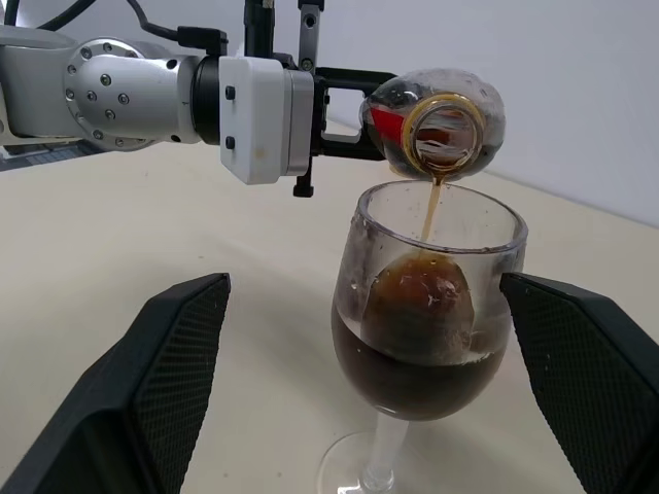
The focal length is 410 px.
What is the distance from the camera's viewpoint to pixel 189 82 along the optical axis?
8.21 inches

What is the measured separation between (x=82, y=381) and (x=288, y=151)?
5.91 inches

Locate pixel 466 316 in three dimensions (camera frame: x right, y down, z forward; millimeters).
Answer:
(48, 23, 134)

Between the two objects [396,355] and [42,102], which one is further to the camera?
[42,102]

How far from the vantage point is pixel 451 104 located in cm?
14.4

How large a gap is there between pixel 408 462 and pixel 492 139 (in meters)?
0.192

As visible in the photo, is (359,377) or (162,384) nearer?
(162,384)

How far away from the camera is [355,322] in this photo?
15.2cm

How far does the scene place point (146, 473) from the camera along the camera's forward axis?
0.063 meters

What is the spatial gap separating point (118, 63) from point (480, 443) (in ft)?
0.981

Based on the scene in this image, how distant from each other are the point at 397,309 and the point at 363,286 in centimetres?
1.6

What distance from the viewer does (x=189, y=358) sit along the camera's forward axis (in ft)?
0.245

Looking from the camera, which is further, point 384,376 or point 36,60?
point 36,60

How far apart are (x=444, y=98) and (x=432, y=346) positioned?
8.7cm

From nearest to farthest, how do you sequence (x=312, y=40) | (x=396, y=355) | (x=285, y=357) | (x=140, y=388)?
(x=140, y=388) → (x=396, y=355) → (x=312, y=40) → (x=285, y=357)

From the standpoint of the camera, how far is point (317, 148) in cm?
20.3

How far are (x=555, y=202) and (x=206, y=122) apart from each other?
0.555 metres

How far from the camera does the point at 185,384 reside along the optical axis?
73 mm

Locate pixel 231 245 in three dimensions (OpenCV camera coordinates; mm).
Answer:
(-98, -2, 430)

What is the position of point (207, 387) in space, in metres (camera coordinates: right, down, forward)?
(-0.025, 0.030, 0.085)

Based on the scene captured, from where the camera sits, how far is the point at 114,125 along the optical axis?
0.713 ft

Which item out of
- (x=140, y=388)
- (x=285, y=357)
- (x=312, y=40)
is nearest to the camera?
(x=140, y=388)

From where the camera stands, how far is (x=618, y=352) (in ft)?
0.211
